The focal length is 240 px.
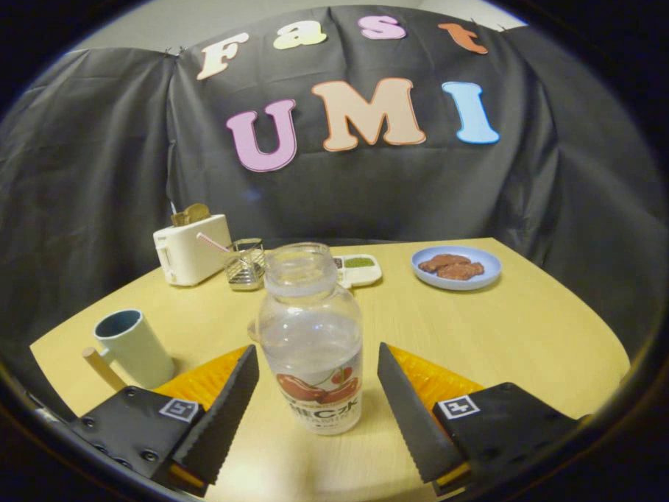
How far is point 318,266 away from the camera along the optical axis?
119 mm

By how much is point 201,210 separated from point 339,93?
0.637m

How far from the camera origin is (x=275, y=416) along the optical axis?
18.0 centimetres

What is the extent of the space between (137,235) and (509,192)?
1446 millimetres

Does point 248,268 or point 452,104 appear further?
point 452,104

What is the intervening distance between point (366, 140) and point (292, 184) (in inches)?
12.44

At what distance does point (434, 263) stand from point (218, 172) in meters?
0.895

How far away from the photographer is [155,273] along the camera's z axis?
0.669 meters

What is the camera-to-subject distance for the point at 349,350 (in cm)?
12.0

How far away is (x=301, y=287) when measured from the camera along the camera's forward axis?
11.3cm

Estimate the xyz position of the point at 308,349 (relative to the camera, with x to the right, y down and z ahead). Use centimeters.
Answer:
(-1.3, 5.7, 11.3)

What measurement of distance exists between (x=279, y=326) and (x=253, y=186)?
871 mm

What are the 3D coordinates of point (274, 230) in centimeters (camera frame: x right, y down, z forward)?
(-23.2, -9.1, 91.9)

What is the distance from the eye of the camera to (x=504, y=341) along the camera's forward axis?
0.236 meters

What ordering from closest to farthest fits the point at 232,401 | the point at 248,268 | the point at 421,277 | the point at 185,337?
the point at 232,401 < the point at 185,337 < the point at 421,277 < the point at 248,268

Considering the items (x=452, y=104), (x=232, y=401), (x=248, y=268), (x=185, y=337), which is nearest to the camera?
(x=232, y=401)

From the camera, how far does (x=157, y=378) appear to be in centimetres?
19.2

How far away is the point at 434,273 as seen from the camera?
0.460m

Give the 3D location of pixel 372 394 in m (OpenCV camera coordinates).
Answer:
(0.041, 0.167, 0.203)

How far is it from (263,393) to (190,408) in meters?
0.194

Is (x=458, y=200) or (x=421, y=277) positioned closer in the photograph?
(x=421, y=277)

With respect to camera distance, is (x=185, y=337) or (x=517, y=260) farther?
(x=517, y=260)

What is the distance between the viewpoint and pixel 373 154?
731mm
